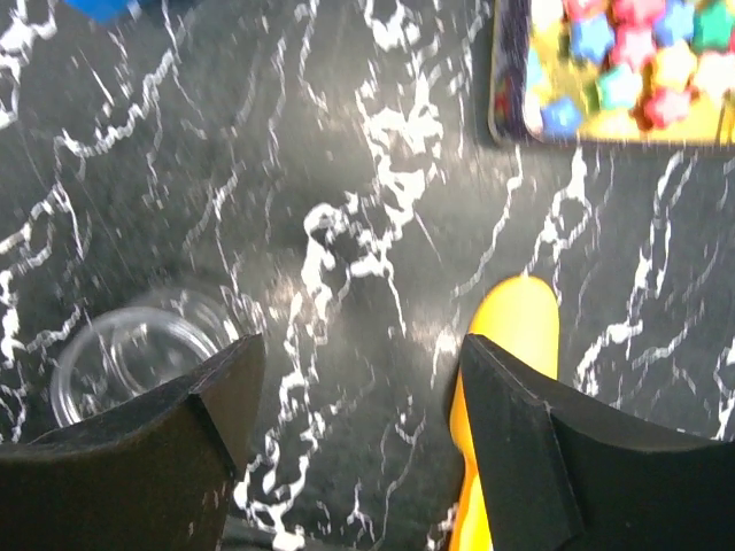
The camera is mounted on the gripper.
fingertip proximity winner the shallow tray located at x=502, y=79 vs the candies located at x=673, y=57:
the shallow tray
